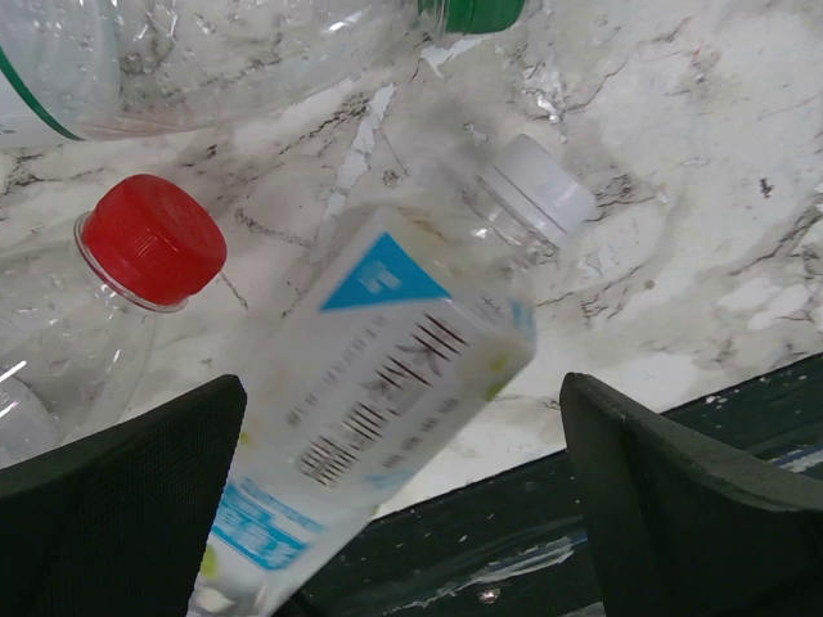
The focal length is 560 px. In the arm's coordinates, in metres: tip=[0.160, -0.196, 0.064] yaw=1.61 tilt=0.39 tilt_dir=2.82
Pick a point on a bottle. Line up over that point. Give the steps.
Bottle: pixel (16, 343)
Where the gripper would land: (382, 288)
Error right in the image ≈ -0.124 m
Error up in the image ≈ -0.011 m
Image right, in the arm's axes = (cos(yaw), sin(yaw)) = (cos(1.61), sin(1.61)) = (-0.039, 0.999)
Image up, in the arm's axes = (-sin(yaw), cos(yaw)) = (-0.999, -0.039)
Move = error right × image right + error up × image up = -0.124 × (-0.039, 0.999) + (-0.011) × (-0.999, -0.039) = (0.016, -0.123) m
Goal = tip + move = (0.160, -0.196) + (0.016, -0.123) = (0.176, -0.319) m
Length of the move = √(0.016² + (-0.123)²) = 0.124 m
Lined up before moving (within 0.02 m)? 0.124 ≥ 0.02, so no
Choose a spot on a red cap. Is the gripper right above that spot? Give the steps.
Red cap: pixel (152, 237)
Where the gripper would land: (382, 288)
Error right in the image ≈ -0.057 m
Error up in the image ≈ 0.040 m
Image right, in the arm's axes = (cos(yaw), sin(yaw)) = (cos(1.61), sin(1.61)) = (-0.039, 0.999)
Image up, in the arm's axes = (-sin(yaw), cos(yaw)) = (-0.999, -0.039)
Move = error right × image right + error up × image up = -0.057 × (-0.039, 0.999) + 0.040 × (-0.999, -0.039) = (-0.038, -0.059) m
Goal = tip + move = (0.160, -0.196) + (-0.038, -0.059) = (0.122, -0.255) m
Length of the move = √((-0.038)² + (-0.059)²) = 0.070 m
Lined up (within 0.02 m)? 0.070 ≥ 0.02, so no
